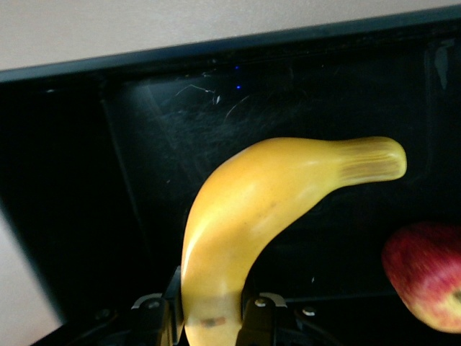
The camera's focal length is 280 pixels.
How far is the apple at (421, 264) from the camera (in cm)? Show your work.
Actual size ≈ 6.9 cm
Opposite edges: (421, 223), (421, 320)
Apparent size = 320 − 223 = 97 px
Depth = focal length × actual size ÷ apparent size = 280 × 6.9 ÷ 97 = 19.9 cm
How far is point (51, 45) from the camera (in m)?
0.19
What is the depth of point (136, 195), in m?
0.23
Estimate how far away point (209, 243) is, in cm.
11.5
